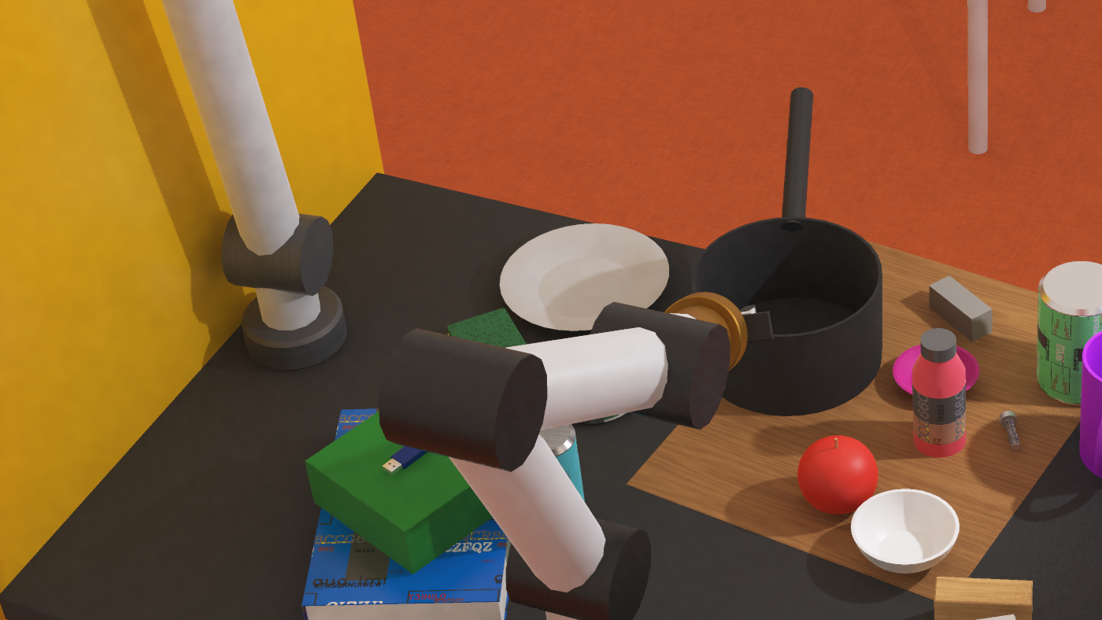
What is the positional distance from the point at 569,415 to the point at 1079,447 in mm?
644

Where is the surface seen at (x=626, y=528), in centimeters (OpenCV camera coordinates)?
(5.6, 16.3, 193.4)

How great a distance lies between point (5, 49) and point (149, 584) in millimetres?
479

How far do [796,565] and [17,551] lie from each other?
673 mm

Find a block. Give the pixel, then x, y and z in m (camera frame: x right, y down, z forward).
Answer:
(981,598), at (0.343, 0.229, 2.062)

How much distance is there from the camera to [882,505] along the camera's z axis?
2177mm

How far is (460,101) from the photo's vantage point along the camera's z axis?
13.147 ft

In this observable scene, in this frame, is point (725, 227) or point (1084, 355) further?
point (725, 227)

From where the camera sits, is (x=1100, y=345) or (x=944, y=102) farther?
(x=944, y=102)

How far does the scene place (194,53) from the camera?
7.175 ft

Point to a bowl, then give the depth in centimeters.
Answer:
(905, 529), 217.8 centimeters

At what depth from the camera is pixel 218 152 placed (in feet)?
7.473

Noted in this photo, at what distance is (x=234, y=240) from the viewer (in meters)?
2.373

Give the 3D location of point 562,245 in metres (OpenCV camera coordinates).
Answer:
(0.011, -0.062, 2.516)

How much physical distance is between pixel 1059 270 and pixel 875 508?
0.275 m

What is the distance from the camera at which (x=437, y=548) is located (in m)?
2.163

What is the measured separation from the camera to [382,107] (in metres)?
4.017

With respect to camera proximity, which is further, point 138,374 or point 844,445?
point 138,374

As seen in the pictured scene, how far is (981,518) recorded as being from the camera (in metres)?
2.185
